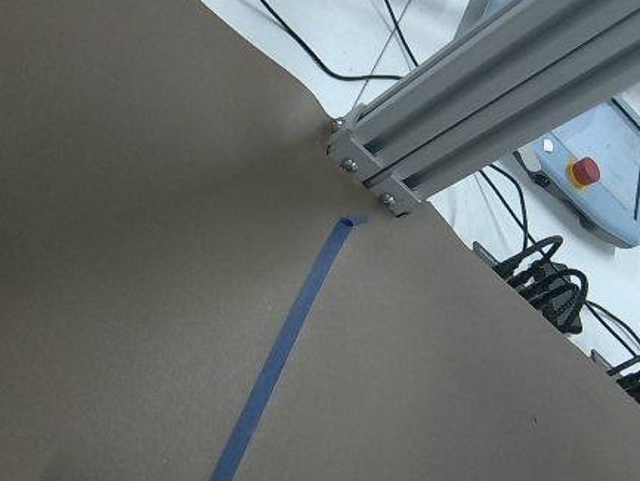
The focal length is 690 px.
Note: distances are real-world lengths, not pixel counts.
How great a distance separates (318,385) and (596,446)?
245mm

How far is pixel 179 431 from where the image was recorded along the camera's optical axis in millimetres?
298

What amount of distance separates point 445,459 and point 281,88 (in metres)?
0.237

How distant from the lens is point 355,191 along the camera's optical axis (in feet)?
1.379

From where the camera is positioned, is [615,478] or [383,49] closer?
[615,478]

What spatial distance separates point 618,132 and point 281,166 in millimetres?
616

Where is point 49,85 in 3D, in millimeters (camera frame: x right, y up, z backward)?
(-127, 73, -323)

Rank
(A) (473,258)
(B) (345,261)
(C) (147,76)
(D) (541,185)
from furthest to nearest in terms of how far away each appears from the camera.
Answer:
(D) (541,185) > (A) (473,258) > (B) (345,261) > (C) (147,76)

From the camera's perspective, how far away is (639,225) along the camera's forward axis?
79.6 cm

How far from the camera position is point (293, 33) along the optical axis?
1.983 ft

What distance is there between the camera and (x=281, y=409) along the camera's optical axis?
333 millimetres

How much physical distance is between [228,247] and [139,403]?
9.3 cm

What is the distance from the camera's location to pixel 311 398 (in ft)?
1.137

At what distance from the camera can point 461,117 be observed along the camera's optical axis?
361 millimetres

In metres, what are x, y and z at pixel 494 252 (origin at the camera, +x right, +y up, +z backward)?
(0.167, -0.011, -0.660)

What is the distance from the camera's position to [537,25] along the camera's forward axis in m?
0.317

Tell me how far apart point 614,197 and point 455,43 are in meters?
0.509

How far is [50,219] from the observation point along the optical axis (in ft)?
0.985

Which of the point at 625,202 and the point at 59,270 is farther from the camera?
the point at 625,202

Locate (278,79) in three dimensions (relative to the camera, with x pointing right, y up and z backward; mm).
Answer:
(-25, 97, -416)

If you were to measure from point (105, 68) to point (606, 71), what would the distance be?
0.240 meters

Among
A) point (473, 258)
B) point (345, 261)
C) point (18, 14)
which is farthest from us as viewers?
point (473, 258)
